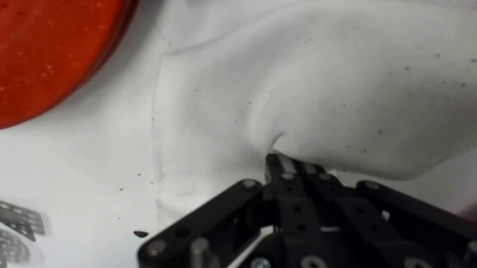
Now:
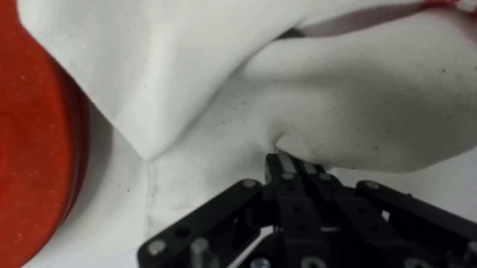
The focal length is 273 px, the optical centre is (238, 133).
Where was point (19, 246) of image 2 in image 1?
[48, 84]
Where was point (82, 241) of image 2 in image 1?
[113, 111]
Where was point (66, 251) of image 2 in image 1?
[92, 121]
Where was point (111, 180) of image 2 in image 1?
[161, 35]
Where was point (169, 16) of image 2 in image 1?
out of view
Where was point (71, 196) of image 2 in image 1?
[121, 23]
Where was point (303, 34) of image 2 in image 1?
out of view
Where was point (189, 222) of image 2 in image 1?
on the gripper
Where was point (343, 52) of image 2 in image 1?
out of view
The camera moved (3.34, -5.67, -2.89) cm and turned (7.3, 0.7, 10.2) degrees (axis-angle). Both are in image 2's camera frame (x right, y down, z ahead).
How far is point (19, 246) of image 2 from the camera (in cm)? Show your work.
Same point in image 1: (48, 84)
Lens distortion: small
With the camera's turn undone = (48, 84) rotated by (-7.3, -0.7, -10.2) degrees = (42, 153)
Parallax in y = 153 − 246 = -93 px
Pixels from centre = 153 − 133 = 20 px
Depth = (focal length × move down − pixels from centre × move ahead) / parallax = (273 × (-5.67) − 20 × (-2.89)) / (-93) = (-1547.91 − (-57.8)) / (-93) = -1490.11 / (-93) = 16.0 cm
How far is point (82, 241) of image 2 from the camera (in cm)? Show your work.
Same point in image 1: (113, 111)
Lens distortion: small
With the camera's turn undone = (113, 111) rotated by (-7.3, -0.7, -10.2) degrees = (110, 169)
Parallax in y = 169 − 241 = -72 px
Pixels from centre = 169 − 133 = 36 px
Depth = (focal length × move down − pixels from centre × move ahead) / parallax = (273 × (-5.67) − 36 × (-2.89)) / (-72) = (-1547.91 − (-104.04)) / (-72) = -1443.87 / (-72) = 20.1 cm
